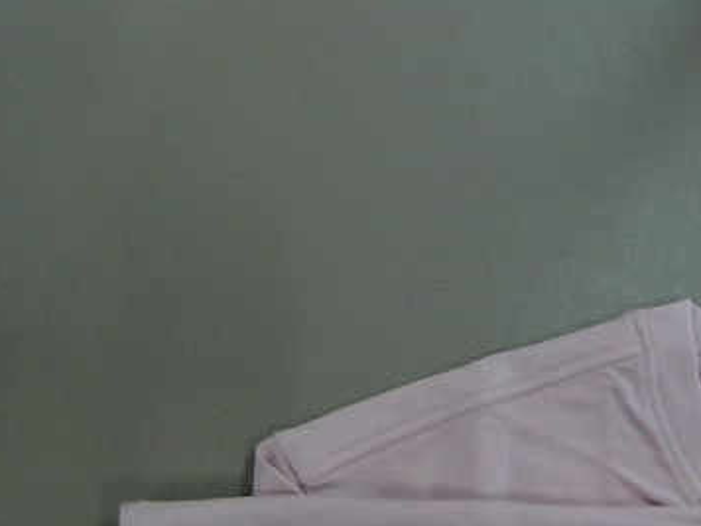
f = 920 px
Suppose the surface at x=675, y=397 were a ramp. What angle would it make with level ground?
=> ~0 degrees
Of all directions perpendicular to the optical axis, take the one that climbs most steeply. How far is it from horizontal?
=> ~22 degrees
